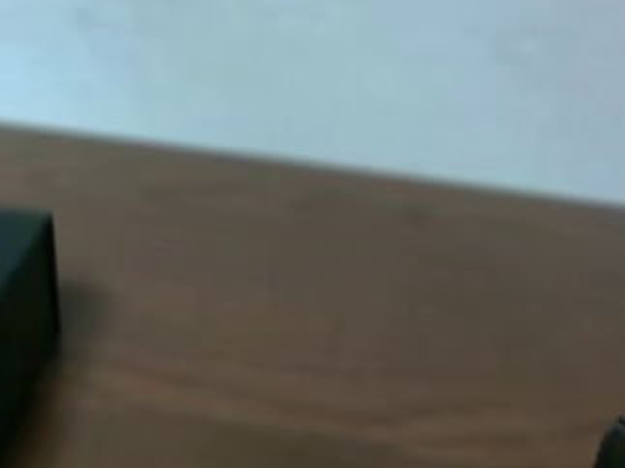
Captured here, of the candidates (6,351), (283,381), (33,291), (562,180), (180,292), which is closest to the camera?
(6,351)

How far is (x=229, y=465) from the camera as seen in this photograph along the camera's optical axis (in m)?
0.30

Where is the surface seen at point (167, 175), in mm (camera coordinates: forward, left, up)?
(556, 131, 53)

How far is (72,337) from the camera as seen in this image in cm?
35.5

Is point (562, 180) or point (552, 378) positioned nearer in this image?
point (552, 378)

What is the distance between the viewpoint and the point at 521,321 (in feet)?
1.46

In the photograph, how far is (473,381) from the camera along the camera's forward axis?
38.1cm

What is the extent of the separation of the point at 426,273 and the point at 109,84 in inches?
13.02

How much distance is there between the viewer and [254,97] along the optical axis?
571mm

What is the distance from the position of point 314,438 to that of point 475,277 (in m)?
0.21

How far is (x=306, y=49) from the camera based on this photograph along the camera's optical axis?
549 millimetres

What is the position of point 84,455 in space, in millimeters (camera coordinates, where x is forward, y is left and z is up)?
(287, 109, -106)

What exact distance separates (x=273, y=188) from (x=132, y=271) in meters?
0.18

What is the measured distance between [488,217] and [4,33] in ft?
1.52

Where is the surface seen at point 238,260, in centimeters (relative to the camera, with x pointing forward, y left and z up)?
(45.5, 5.5, -1.9)

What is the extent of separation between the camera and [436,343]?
409 millimetres

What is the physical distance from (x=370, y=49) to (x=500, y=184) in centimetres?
18.1

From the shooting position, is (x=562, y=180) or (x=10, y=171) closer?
(x=10, y=171)

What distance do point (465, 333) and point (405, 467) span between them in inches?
5.05

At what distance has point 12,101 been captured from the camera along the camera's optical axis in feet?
1.88

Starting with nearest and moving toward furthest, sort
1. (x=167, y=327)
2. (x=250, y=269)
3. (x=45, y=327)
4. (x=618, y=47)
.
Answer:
(x=45, y=327)
(x=167, y=327)
(x=250, y=269)
(x=618, y=47)

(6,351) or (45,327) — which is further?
(45,327)

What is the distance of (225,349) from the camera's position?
14.55 inches
